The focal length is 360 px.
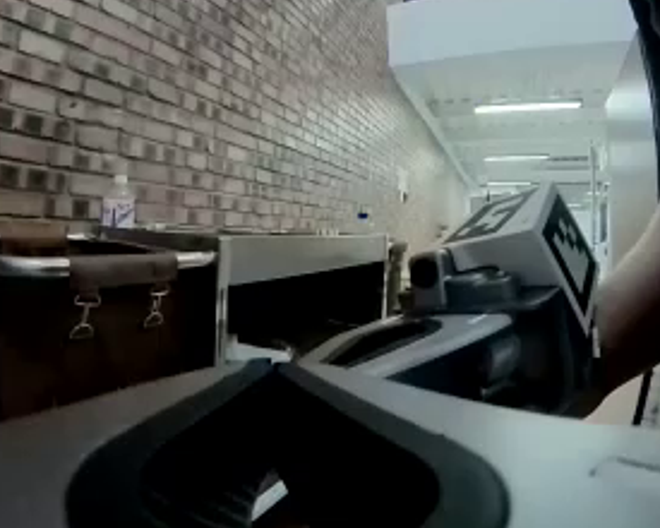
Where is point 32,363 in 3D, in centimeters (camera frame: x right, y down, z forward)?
(-34.9, 13.8, 35.4)

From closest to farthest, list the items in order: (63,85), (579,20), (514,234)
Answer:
(514,234) < (63,85) < (579,20)

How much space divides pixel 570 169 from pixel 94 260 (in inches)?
228.01

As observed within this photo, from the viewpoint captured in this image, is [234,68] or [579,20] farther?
[579,20]

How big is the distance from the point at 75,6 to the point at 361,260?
1.00m

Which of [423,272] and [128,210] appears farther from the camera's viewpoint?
[128,210]

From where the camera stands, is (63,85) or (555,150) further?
(555,150)

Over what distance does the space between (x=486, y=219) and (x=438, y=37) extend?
310.8cm

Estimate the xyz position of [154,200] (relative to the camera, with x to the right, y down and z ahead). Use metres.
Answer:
(-0.492, -0.169, 0.931)

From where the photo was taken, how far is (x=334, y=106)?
1918mm

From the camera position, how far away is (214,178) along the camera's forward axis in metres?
1.14

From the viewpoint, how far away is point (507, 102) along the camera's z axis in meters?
3.60

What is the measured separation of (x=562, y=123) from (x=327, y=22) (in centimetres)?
380.0

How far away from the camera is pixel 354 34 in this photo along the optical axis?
2.10 m

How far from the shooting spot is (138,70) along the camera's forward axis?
797mm

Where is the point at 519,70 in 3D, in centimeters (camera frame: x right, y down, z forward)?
(174.5, -162.7, 280.4)

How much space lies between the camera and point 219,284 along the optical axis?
547 mm

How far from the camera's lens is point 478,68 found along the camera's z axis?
2.79m

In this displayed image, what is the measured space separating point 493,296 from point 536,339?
2.9 centimetres

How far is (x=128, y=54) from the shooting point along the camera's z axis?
0.76 meters

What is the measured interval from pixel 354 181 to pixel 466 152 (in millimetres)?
3381

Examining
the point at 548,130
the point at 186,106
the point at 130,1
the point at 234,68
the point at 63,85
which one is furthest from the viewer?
the point at 548,130

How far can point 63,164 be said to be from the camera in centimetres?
67.0
